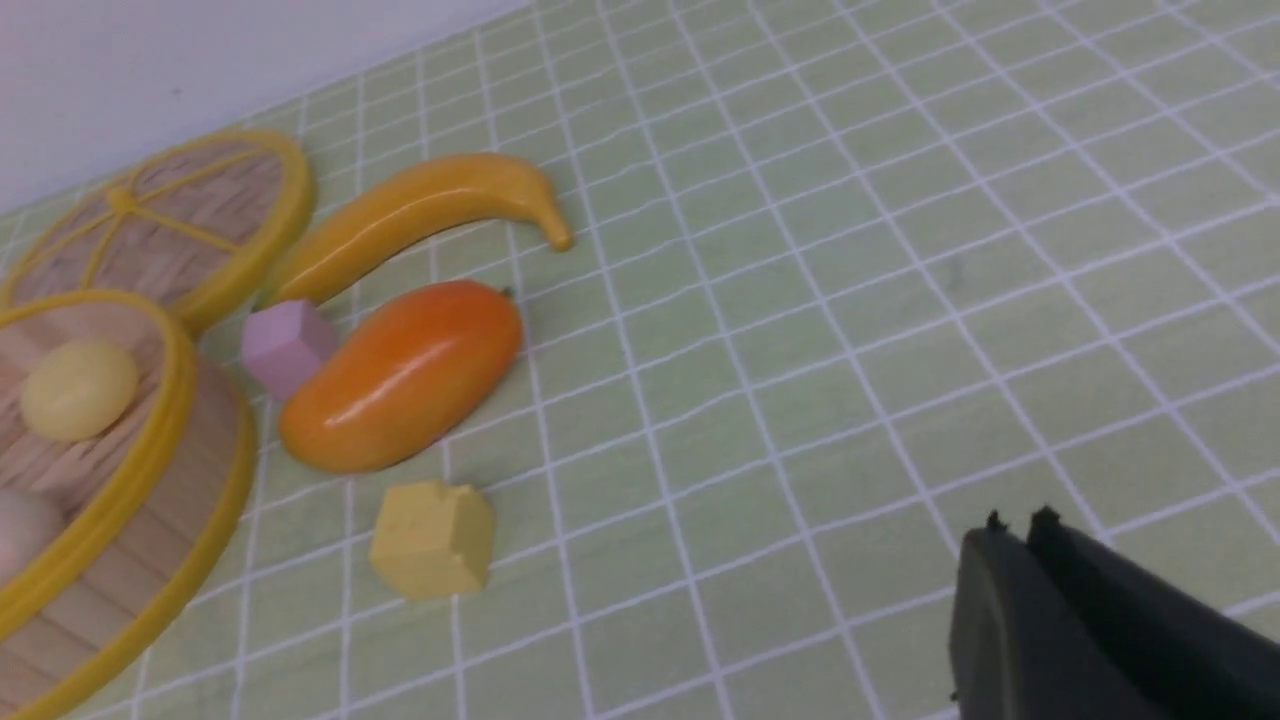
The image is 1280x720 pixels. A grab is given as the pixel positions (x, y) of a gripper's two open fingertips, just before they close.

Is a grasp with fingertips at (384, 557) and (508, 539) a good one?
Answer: Yes

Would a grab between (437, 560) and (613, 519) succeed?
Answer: No

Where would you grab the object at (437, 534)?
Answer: [[360, 575], [531, 523]]

